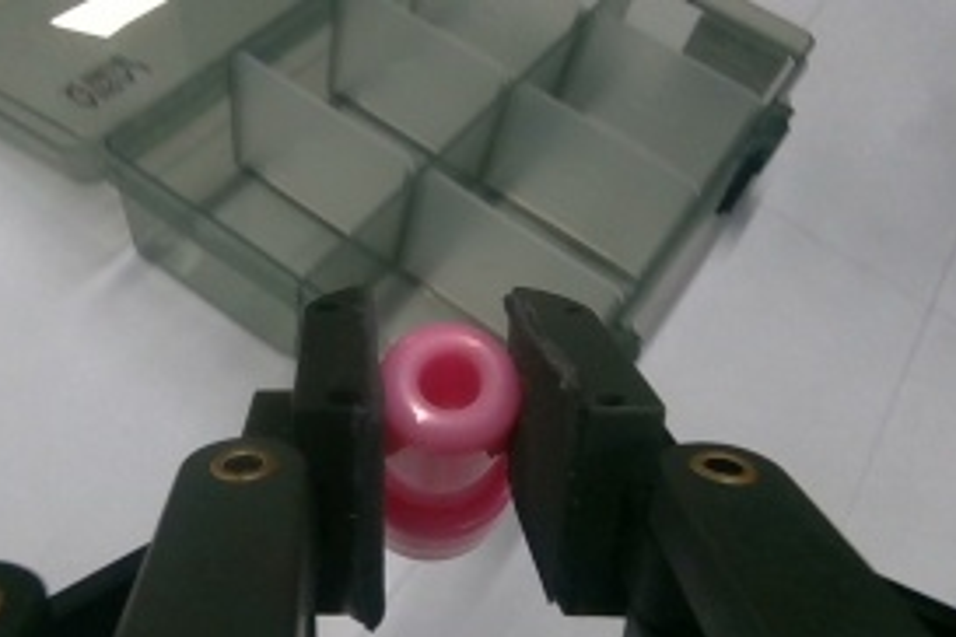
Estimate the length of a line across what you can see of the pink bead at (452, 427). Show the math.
Physical size ≈ 3.6 cm
Edges: (450, 326), (455, 554)
Apparent size = sqrt((455 - 450)^2 + (554 - 326)^2) = 228 px
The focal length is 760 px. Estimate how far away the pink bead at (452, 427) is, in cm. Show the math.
Depth = focal length * physical size / apparent size = 760 * 3.6 / 228 = 12.0 cm
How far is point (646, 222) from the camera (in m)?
0.224
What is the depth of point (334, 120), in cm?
20.2
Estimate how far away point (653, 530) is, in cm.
8.1
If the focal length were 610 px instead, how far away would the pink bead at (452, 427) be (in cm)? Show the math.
Depth = focal length * physical size / apparent size = 610 * 3.6 / 228 = 9.6 cm
